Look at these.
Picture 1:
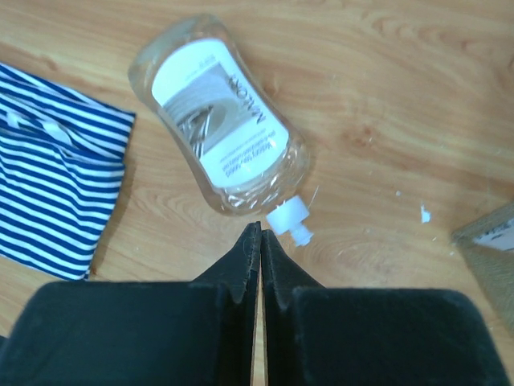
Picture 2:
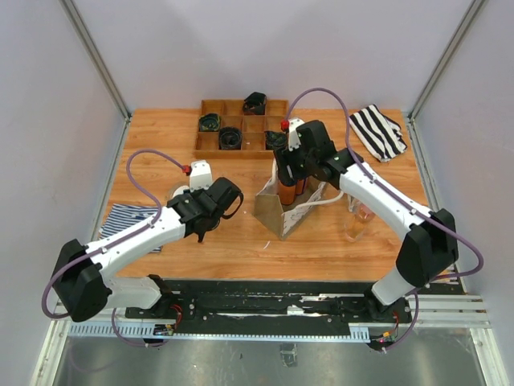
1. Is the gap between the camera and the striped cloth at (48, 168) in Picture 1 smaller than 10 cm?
No
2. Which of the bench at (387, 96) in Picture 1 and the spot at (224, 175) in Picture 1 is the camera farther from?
The bench at (387, 96) in Picture 1
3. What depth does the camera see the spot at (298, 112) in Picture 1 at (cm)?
27.4 cm
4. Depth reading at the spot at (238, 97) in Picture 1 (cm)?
22.6 cm
